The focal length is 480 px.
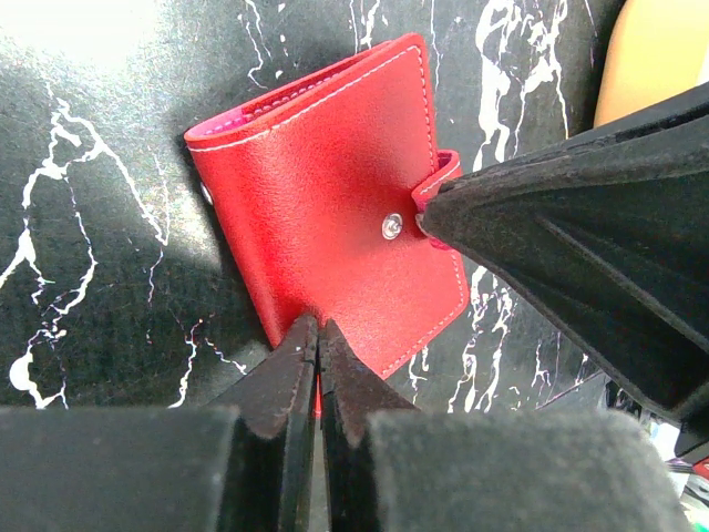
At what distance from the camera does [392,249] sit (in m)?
0.156

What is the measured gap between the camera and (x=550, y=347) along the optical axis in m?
0.286

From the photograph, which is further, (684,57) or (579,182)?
(684,57)

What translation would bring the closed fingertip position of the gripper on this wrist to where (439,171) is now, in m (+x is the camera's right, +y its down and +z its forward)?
(0.040, -0.050, 0.010)

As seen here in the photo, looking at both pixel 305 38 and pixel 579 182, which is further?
pixel 305 38

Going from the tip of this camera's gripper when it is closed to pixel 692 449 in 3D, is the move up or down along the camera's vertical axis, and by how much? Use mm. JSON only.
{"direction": "down", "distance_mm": 19}

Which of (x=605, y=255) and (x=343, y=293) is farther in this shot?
(x=343, y=293)

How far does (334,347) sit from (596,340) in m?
0.065

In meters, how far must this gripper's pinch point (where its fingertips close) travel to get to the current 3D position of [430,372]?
0.089

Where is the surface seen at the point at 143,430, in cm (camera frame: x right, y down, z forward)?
(-1.4, 1.1, 3.2)

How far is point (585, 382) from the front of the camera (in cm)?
33.4

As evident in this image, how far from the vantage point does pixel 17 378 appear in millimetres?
112

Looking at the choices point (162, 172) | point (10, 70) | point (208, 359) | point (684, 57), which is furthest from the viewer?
point (684, 57)

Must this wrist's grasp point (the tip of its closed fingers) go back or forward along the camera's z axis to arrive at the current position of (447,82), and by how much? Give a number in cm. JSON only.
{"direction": "forward", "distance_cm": 2.4}

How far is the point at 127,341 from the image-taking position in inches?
5.01

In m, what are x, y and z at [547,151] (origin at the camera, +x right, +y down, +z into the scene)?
(0.048, -0.028, 0.121)

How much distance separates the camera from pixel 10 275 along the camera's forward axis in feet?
0.345

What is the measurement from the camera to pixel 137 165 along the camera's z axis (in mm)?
116

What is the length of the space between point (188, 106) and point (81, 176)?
0.103 feet

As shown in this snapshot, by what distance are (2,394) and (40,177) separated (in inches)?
2.14

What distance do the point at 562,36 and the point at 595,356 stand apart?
0.148 metres

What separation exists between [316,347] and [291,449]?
63 millimetres

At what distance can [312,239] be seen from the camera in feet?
0.444

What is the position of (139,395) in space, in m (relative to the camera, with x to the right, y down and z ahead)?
(-0.062, 0.037, 0.134)

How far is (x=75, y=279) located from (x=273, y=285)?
5.1 centimetres

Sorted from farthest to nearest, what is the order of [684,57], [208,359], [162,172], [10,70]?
[684,57]
[208,359]
[162,172]
[10,70]

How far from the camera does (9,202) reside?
101mm
